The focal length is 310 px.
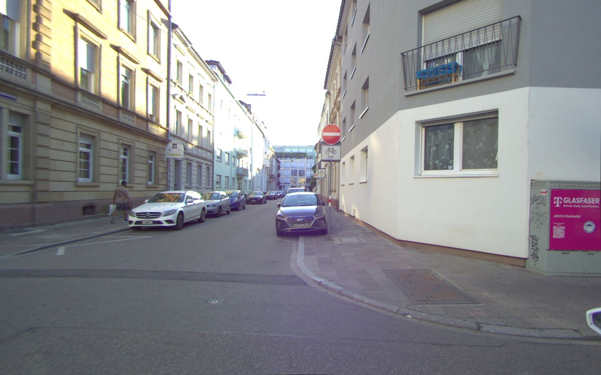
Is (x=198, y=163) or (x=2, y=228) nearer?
(x=2, y=228)

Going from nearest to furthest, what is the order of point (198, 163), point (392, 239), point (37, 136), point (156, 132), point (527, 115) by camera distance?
point (527, 115), point (392, 239), point (37, 136), point (156, 132), point (198, 163)

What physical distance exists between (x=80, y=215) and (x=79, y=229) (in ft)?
11.1

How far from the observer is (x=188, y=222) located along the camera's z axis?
13503 millimetres

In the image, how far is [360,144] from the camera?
41.8 ft

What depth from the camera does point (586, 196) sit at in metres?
5.58

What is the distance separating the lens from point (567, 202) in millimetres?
5570

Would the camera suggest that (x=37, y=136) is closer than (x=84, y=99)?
Yes

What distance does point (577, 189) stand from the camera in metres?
5.55

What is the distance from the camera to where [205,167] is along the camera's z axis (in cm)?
3062

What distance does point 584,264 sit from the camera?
558 centimetres

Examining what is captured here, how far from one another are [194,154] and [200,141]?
1934mm

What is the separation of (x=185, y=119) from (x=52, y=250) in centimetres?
1917

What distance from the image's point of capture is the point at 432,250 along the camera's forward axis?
7196 mm

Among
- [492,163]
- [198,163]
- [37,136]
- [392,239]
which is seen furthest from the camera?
[198,163]

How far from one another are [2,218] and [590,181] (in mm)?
15039

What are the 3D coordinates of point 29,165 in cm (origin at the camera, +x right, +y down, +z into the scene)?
(-936, -79, 1055)

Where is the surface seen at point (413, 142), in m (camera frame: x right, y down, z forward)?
(2.75, -1.15, 7.67)

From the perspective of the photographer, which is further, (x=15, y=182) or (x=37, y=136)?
(x=37, y=136)

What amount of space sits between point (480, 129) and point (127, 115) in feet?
54.3

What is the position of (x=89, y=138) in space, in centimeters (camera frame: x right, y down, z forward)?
(-955, -218, 1377)

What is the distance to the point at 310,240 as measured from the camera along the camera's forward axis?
30.5ft

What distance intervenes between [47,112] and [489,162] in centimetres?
1426
